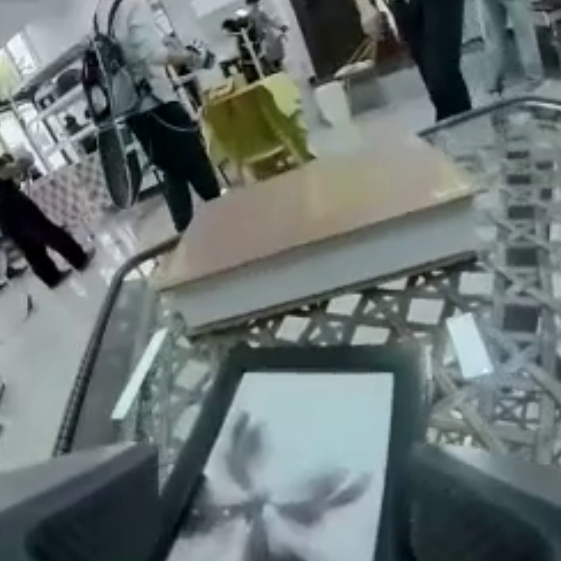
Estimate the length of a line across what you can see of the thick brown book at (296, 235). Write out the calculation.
Actual size ≈ 21.8 cm
Edges: (156, 276), (475, 184)
Size in the image = sqrt((475 - 156)^2 + (276 - 184)^2) = 332 px
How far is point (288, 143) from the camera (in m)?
2.189
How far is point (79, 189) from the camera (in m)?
2.491
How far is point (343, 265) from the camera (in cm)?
21.2
